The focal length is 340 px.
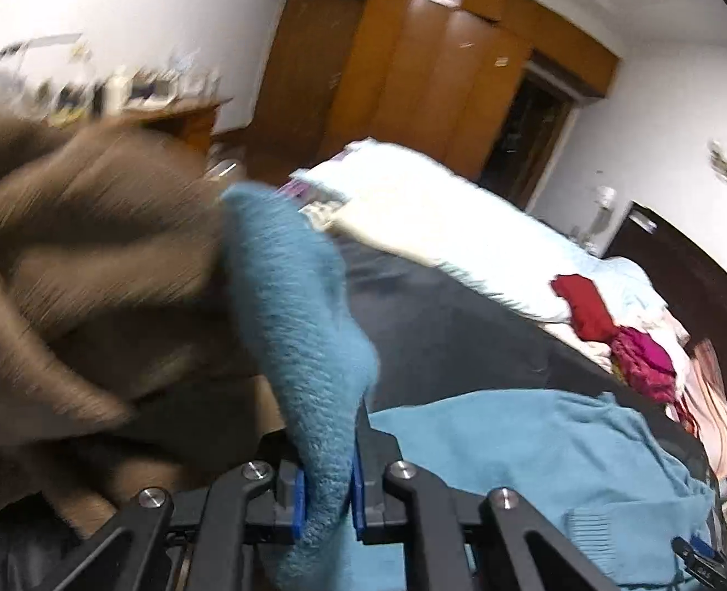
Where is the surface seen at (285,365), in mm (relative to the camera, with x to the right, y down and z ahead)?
(-19, 17, 81)

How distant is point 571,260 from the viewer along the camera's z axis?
1.502 meters

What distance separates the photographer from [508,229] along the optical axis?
1.423 m

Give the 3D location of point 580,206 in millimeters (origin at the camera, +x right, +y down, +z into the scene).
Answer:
(2046, -851, 2625)

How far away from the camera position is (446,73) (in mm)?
2549

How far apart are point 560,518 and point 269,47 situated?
4264mm

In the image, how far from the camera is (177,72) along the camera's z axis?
178.4 cm

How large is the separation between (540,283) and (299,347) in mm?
1195

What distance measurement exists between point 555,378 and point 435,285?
19.3cm

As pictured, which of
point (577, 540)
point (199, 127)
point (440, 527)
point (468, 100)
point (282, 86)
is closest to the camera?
point (440, 527)

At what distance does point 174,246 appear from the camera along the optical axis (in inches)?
3.66

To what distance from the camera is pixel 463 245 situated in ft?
3.348

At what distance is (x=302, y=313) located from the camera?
8.5cm

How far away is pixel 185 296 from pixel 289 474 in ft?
0.201

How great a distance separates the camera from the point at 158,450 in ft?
0.409

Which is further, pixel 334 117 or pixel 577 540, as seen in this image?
pixel 334 117

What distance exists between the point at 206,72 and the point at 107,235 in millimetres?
2966

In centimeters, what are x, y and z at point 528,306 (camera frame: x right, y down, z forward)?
(48.4, 2.5, 90.8)

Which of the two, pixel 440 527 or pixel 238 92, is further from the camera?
pixel 238 92

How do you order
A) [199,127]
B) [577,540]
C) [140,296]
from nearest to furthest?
[140,296] → [577,540] → [199,127]

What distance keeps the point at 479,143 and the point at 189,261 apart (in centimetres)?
334.7

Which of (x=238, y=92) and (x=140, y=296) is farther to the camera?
(x=238, y=92)

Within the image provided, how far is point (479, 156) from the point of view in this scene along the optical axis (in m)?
2.942
